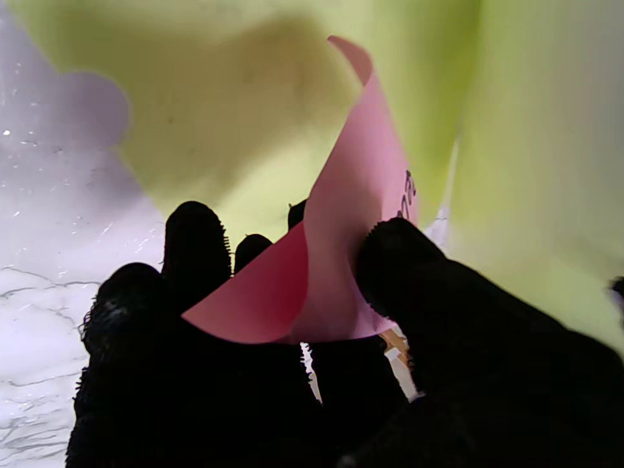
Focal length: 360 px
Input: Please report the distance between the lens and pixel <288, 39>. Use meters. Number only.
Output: 0.155
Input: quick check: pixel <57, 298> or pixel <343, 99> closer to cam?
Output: pixel <57, 298>
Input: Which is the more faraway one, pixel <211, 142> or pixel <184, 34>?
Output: pixel <211, 142>
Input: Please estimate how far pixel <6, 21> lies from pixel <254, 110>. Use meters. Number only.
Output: 0.092
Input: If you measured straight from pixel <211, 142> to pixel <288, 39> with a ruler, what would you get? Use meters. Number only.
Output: 0.056
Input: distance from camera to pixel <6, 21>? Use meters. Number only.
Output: 0.097
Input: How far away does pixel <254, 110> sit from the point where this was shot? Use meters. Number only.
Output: 0.166
